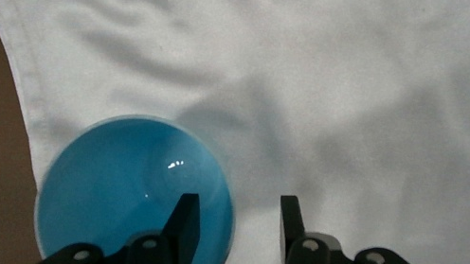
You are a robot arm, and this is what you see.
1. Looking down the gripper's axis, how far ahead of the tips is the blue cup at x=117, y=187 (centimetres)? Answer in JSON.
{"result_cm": 3.1}
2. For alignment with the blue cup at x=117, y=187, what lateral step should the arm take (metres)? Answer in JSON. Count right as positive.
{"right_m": -0.066}
